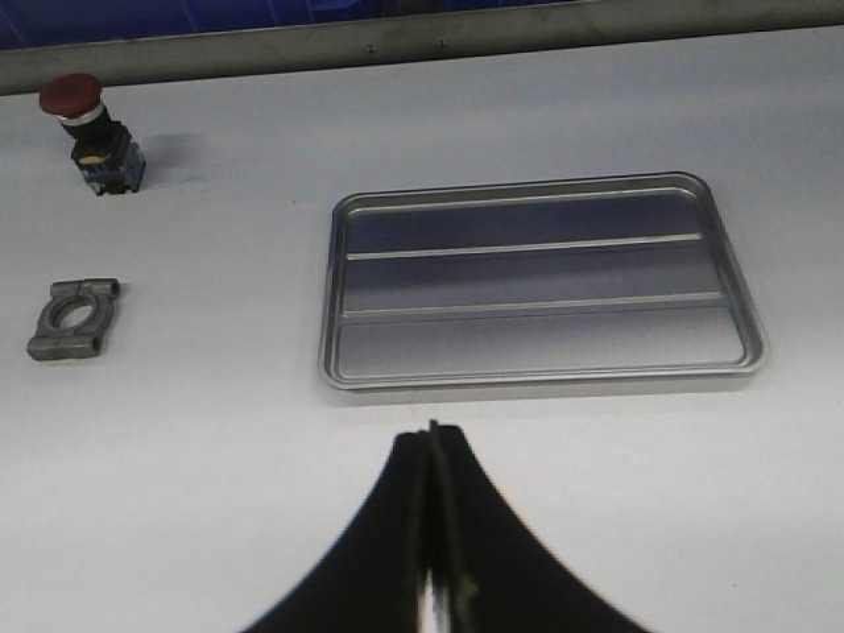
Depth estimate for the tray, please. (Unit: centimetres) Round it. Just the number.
37

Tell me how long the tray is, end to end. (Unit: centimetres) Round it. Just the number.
23

